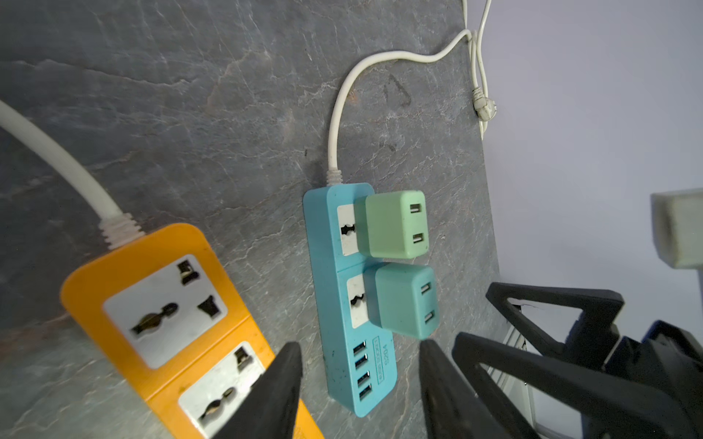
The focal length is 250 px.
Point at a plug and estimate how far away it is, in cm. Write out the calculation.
Pixel: (401, 285)
Edges: (367, 304), (437, 298)
Size in the image = √((437 − 367)² + (304 − 298)²) = 70 px
Actual size ≈ 4.9 cm
Distance = focal length × actual size / size in the image = 250 × 4.9 / 70 = 17.5 cm
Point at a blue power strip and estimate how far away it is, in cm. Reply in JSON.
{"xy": [357, 349], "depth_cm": 18.4}
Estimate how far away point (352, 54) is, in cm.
23.4
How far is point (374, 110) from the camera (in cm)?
25.0
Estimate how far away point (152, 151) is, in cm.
13.0
